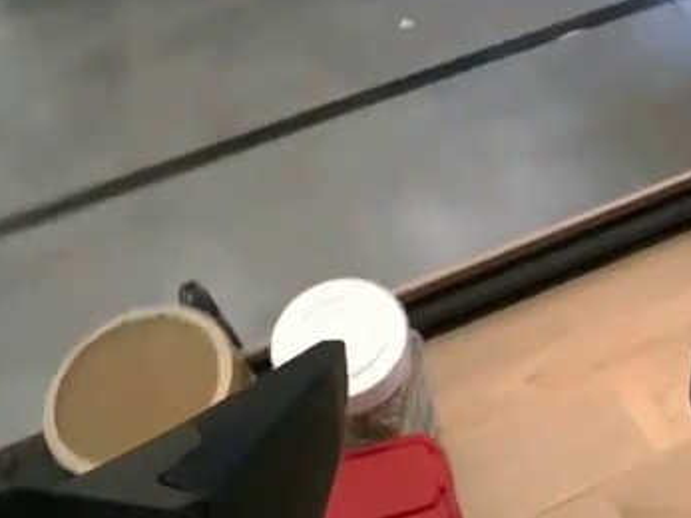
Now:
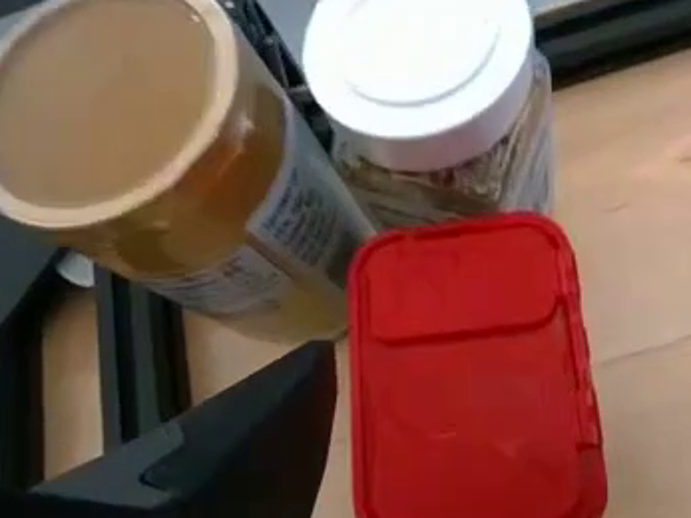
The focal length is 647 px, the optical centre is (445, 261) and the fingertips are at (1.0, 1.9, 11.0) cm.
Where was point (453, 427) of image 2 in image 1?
out of view
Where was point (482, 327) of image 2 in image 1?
[393, 513]
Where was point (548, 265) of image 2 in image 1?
[431, 467]
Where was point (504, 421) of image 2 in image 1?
out of view
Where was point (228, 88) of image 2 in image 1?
[227, 374]
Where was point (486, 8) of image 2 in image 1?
[379, 317]
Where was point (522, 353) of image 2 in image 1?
out of view
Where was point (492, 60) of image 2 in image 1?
[386, 347]
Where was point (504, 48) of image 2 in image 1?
[392, 339]
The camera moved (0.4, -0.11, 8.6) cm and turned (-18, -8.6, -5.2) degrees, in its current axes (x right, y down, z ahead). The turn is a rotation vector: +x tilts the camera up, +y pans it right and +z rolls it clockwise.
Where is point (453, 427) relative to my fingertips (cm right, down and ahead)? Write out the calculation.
Same point in image 1: out of view, so can't triangulate
Depth ≈ 12.3 cm
Right of the camera = (x − centre x) × depth ÷ focal length = (453 − 445) × 12.3 ÷ 647 = 0.2 cm
Down from the camera = (y − centre y) × depth ÷ focal length = (427 − 261) × 12.3 ÷ 647 = 3.2 cm
From the fingertips = (right, down, depth) − fingertips = (0.2, 3.2, 12.3) − (1.0, 1.9, 11.0) = (-0.8, 1.3, 1.3) cm
Is that point where the fingertips would close? maybe
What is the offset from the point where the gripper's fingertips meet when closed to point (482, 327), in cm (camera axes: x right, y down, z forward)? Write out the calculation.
Same point in image 1: (393, 513)
Lens distortion: small
Corrected for the turn = (393, 513) rotated by (18, 8.6, 5.2) degrees = (479, 297)
Disparity in y = 297 − 327 = -30 px
Pixels from centre = 297 − 261 = 36 px
Depth = (focal length × move down − pixels from centre × move ahead) ÷ disparity = (647 × (-0.11) − 36 × 8.6) ÷ (-30) = (-71.17 − 309.6) ÷ (-30) = -380.77 ÷ (-30) = 12.7 cm
Right of the camera = (x − centre x) × depth ÷ focal length = (482 − 445) × 12.7 ÷ 647 = 0.7 cm
Down from the camera = (y − centre y) × depth ÷ focal length = (327 − 261) × 12.7 ÷ 647 = 1.3 cm
From the fingertips = (right, down, depth) − fingertips = (0.7, 1.3, 12.7) − (1.0, 1.9, 11.0) = (-0.3, -0.6, 1.7) cm
Is that point where the fingertips would close? no
